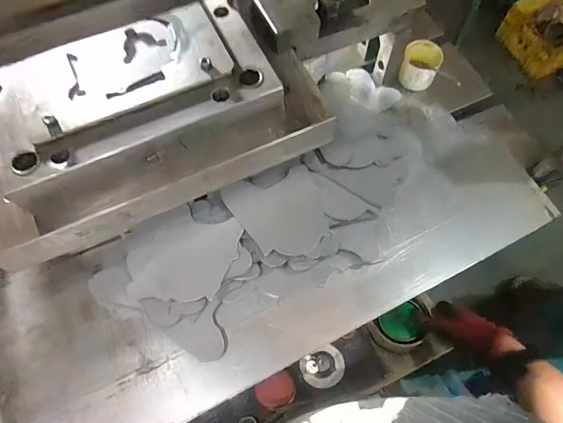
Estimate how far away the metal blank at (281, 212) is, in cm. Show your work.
Edges: (234, 216), (319, 190)
Physical size ≈ 12.6 cm
Size in pixels = √((319 - 234)² + (216 - 190)²) = 89 px
Focal length ≈ 380 px
Depth = focal length · physical size / size in pixels = 380 · 12.6 / 89 = 53.8 cm
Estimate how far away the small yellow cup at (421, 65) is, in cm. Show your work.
Edges: (420, 39), (420, 92)
Physical size ≈ 9.1 cm
Size in pixels = 92 - 39 = 53 px
Depth = focal length · physical size / size in pixels = 380 · 9.1 / 53 = 65.2 cm
